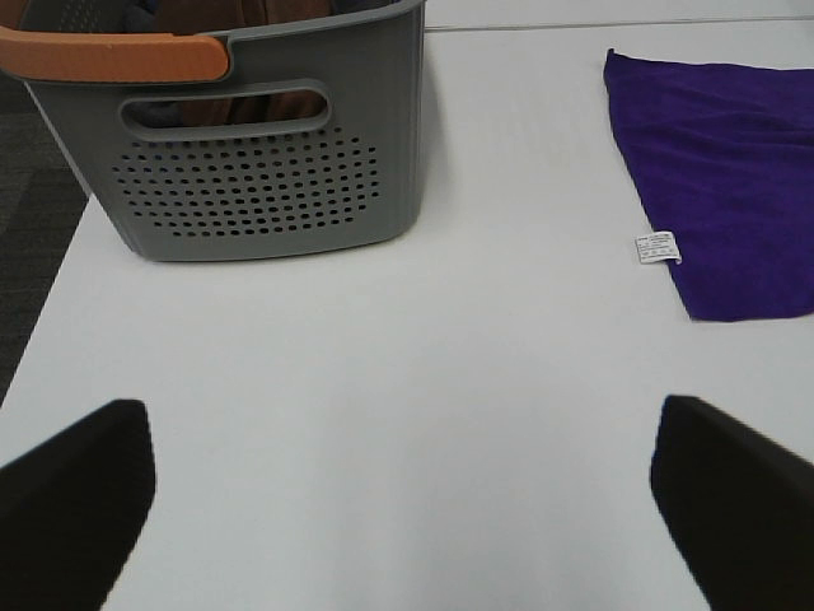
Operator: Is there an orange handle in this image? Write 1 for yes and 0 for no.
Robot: 1
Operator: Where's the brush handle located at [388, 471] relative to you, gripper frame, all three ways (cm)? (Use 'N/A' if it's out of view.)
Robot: N/A
